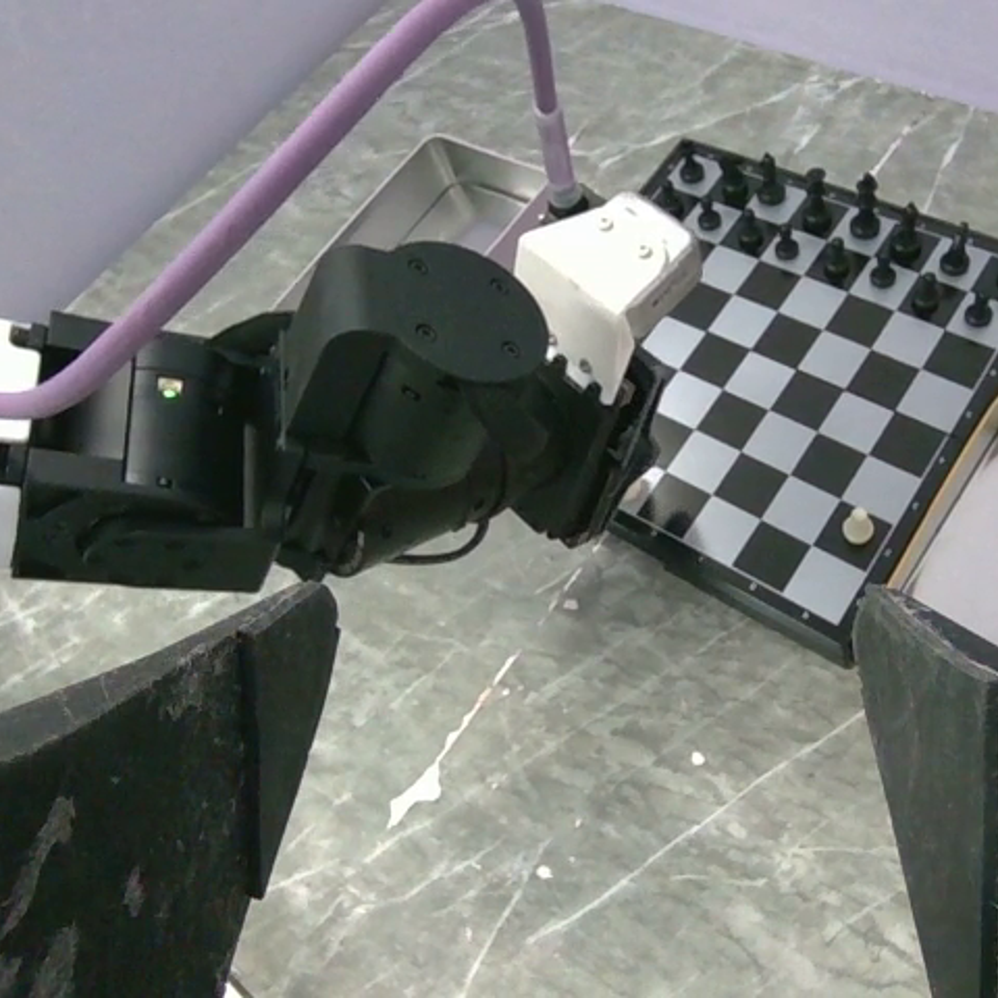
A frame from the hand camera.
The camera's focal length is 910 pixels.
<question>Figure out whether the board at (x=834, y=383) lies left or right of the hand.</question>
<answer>The answer is right.</answer>
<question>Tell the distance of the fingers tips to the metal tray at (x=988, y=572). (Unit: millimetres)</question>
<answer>Around 381 mm to the metal tray at (x=988, y=572).</answer>
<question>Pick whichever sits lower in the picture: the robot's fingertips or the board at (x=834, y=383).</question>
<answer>The robot's fingertips are lower in the picture.</answer>
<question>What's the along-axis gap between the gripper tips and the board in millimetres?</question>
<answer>Looks like 310 mm.</answer>
